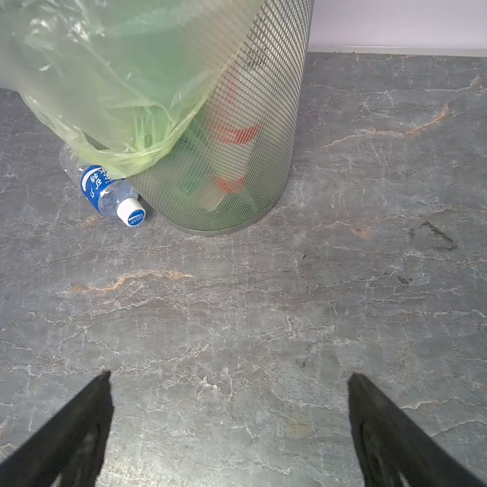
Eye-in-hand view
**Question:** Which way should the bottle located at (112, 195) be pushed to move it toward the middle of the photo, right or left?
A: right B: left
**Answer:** A

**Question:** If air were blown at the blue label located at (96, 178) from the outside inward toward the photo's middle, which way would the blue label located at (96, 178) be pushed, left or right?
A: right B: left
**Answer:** A

